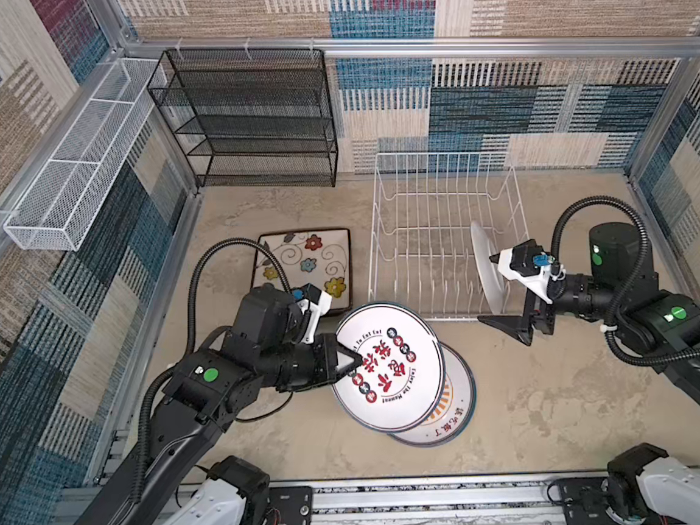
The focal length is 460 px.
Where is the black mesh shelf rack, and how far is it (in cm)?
(241, 117), 111.7 cm
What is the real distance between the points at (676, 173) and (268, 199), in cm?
99.7
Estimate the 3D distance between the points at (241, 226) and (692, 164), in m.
1.056
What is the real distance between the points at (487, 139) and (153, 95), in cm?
76.3
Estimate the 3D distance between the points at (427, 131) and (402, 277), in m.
0.394
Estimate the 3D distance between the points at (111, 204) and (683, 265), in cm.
125.5
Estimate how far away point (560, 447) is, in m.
0.812
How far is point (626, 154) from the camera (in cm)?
123.5
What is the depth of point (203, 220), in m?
1.167
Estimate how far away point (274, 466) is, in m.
0.794
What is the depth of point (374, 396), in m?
0.702
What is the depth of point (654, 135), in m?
1.158
